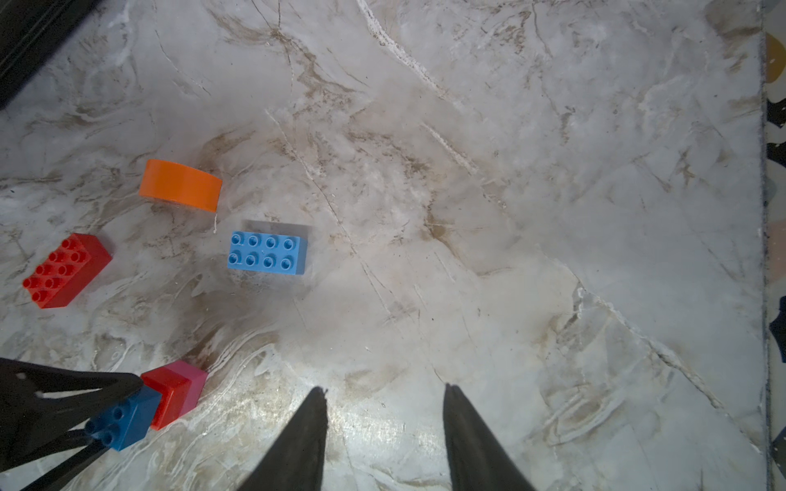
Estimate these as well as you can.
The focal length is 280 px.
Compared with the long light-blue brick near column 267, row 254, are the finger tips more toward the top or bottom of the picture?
Bottom
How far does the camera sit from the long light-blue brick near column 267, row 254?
244 mm
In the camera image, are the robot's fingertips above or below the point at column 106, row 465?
Above
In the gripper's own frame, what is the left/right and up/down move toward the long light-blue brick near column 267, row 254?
Left by 108 mm, down by 29 mm
